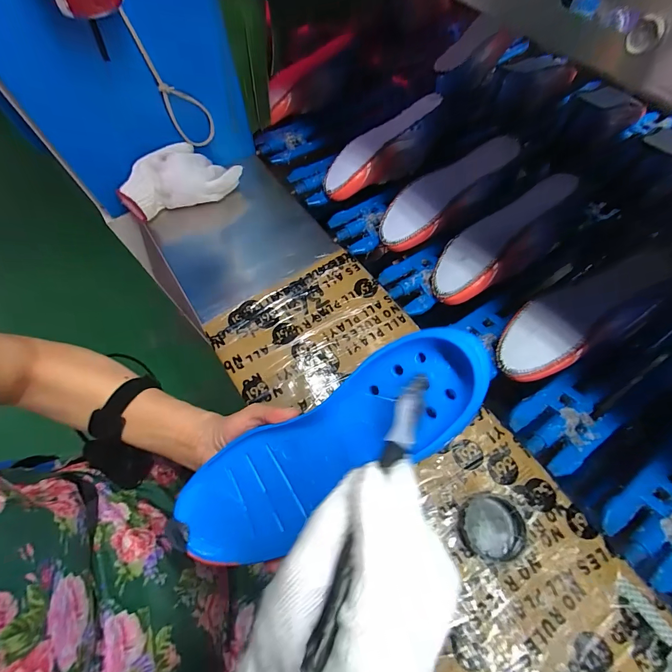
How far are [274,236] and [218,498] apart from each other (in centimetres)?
53.3

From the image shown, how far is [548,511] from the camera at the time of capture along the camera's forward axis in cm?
36.4

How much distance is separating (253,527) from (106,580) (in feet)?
0.39

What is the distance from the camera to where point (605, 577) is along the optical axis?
338 millimetres

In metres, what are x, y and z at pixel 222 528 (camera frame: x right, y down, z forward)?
(-0.094, 0.160, 0.284)

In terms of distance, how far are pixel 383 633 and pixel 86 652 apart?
0.18 metres

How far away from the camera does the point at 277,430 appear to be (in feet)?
0.94

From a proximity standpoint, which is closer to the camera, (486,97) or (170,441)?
(170,441)

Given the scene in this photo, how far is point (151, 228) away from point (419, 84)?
626 mm

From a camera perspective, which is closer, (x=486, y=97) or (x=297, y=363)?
(x=297, y=363)

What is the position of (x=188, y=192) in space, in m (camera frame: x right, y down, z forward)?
(-0.237, -0.230, 0.545)

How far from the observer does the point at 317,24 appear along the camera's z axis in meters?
0.66

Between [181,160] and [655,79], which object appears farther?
[655,79]

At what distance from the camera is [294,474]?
0.28m

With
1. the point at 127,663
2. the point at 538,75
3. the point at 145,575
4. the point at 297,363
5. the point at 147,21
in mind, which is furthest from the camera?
the point at 538,75

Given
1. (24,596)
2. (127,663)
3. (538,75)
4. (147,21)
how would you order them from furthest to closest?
1. (538,75)
2. (147,21)
3. (127,663)
4. (24,596)

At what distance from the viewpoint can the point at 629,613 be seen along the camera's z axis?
1.069ft

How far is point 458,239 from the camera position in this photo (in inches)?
20.69

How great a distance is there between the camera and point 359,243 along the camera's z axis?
577 millimetres

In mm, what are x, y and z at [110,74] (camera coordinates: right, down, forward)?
(-297, -344, 448)

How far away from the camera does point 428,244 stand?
560 millimetres

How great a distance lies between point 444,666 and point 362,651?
0.839 feet

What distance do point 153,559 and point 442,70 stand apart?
910 mm
